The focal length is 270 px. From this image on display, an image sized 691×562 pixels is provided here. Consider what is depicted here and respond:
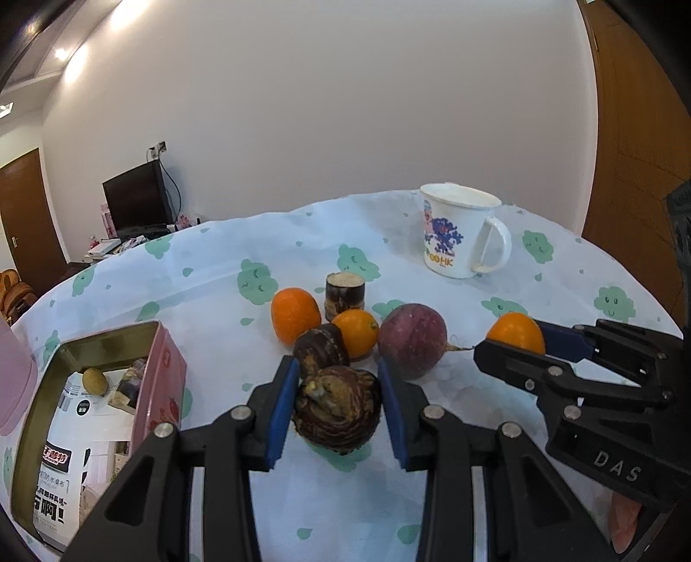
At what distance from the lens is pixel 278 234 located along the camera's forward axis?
1.038 feet

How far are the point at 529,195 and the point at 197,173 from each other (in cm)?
181.9

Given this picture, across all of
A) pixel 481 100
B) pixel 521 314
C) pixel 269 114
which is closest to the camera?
pixel 521 314

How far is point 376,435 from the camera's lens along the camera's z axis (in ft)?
0.48

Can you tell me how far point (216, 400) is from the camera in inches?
6.75

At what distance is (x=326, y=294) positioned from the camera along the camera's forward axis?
230 millimetres

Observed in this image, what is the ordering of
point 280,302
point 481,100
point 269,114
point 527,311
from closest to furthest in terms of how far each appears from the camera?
point 280,302
point 527,311
point 481,100
point 269,114

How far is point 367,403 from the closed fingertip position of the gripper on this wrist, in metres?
0.03

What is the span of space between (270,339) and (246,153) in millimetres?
1310

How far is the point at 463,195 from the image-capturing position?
0.28 m

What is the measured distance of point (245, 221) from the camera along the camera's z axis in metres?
0.32

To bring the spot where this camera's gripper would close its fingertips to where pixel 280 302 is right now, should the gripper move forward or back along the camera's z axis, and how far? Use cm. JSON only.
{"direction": "forward", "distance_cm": 6.9}

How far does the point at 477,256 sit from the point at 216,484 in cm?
30.9

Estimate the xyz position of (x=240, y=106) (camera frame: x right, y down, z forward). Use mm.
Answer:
(-505, -973, 1037)

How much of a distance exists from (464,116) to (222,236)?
3.794 ft

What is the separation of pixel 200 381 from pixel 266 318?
8.8 cm

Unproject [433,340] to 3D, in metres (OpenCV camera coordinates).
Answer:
(0.062, 0.029, 0.162)

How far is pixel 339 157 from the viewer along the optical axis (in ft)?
3.67

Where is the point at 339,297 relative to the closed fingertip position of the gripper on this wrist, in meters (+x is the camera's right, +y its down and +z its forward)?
(0.001, -0.033, 0.090)

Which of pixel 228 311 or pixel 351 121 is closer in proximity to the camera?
pixel 228 311

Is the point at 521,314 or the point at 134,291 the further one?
the point at 134,291

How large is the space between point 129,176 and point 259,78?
1085 millimetres

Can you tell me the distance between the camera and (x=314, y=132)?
42.09 inches

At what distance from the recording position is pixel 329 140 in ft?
3.54

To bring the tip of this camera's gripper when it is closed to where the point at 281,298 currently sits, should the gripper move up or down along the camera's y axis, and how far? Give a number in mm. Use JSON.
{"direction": "up", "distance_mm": 33}

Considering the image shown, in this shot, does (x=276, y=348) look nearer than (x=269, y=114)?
Yes

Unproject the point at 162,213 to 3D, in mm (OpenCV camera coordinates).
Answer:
(-1114, -519, 1343)
